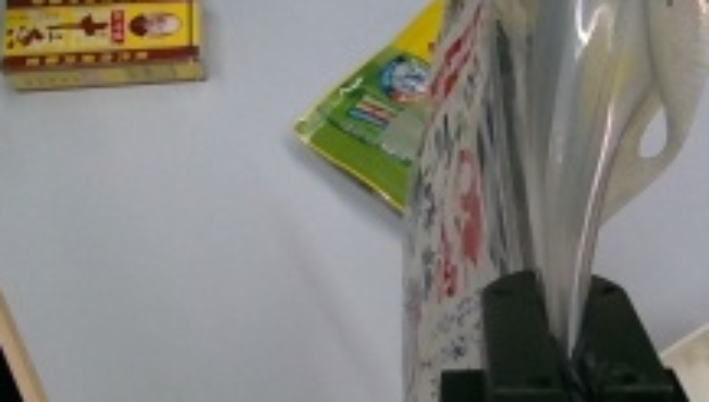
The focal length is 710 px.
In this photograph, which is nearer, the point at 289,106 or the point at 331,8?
the point at 289,106

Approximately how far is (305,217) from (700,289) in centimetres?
26.0

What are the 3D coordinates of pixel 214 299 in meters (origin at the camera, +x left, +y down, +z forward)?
(0.082, 0.060, 0.448)

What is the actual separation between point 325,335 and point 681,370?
0.218m

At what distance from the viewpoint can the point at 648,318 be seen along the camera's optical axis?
42.2 cm

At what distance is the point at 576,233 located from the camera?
0.093 metres

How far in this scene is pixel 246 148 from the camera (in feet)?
1.619

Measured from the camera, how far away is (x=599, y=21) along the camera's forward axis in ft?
0.308

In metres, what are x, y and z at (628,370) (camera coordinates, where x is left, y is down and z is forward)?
(-0.031, 0.019, 0.075)

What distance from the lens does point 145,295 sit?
1.482 feet

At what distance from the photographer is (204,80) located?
0.519 m

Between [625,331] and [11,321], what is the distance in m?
0.451

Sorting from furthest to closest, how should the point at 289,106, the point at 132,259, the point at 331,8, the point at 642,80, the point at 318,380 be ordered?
the point at 331,8
the point at 289,106
the point at 132,259
the point at 318,380
the point at 642,80

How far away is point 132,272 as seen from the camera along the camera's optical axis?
45.9cm

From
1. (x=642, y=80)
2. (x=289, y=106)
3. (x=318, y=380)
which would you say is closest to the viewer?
(x=642, y=80)

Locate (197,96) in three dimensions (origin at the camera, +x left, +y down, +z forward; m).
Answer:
(0.101, -0.068, 0.514)

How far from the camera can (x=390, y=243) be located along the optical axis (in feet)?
1.497

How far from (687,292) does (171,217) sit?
1.092 ft

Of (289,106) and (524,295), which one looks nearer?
(524,295)

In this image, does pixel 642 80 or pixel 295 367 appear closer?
pixel 642 80

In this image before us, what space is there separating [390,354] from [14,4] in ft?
1.108

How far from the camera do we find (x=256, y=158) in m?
0.490

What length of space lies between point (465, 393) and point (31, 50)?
0.489 m
